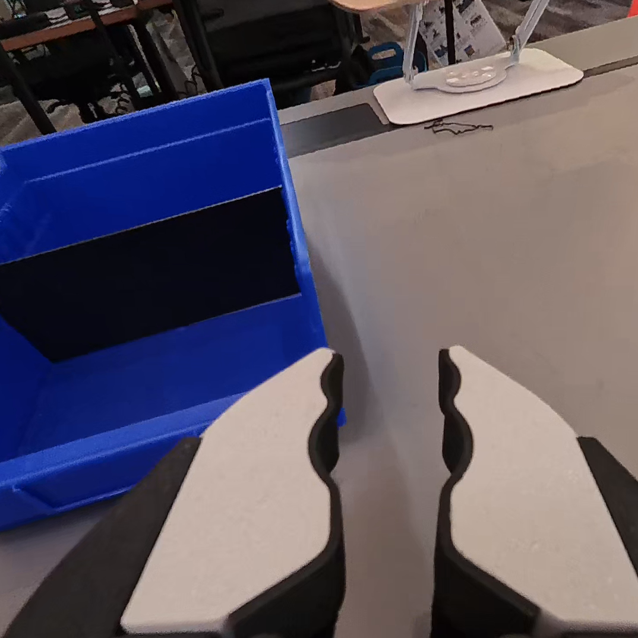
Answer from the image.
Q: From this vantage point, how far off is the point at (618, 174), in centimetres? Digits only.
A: 37.2
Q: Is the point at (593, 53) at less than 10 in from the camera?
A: No
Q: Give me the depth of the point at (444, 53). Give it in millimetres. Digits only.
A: 2350
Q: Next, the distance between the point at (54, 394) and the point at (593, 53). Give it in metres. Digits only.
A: 0.686
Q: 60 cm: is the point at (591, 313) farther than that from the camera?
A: No
